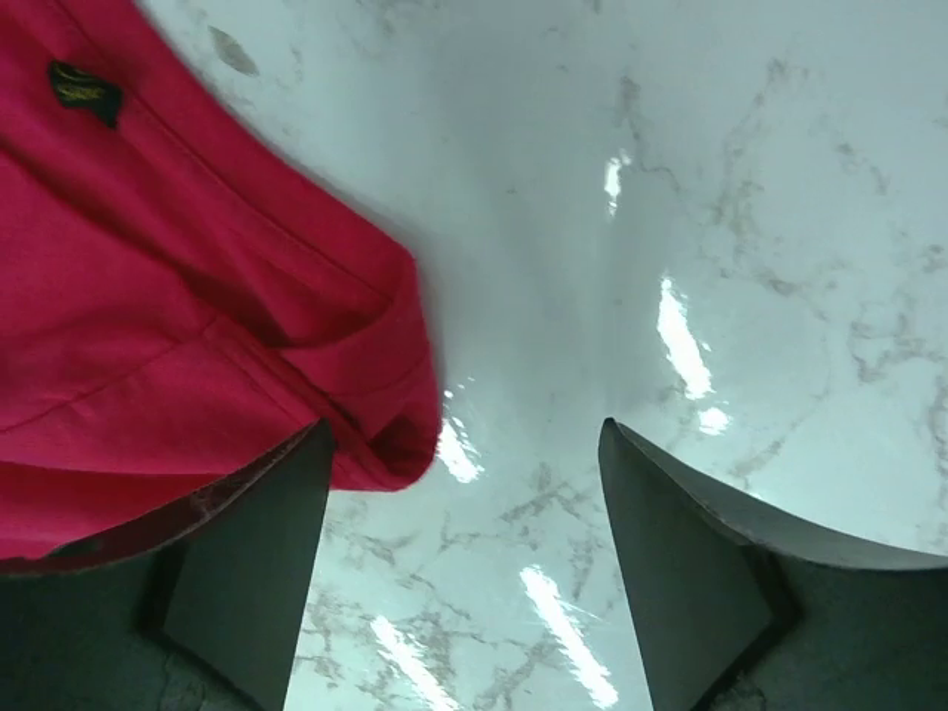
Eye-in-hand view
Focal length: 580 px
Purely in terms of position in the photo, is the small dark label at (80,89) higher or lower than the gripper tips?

In the photo, the small dark label at (80,89) appears higher than the gripper tips.

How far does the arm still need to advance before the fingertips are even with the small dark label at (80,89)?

Roughly 5.2 cm.

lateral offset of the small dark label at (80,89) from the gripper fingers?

Roughly 8.7 cm to the left for the small dark label at (80,89).

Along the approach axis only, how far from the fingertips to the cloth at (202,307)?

About 2.8 cm.

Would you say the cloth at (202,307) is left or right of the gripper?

I'd say left.

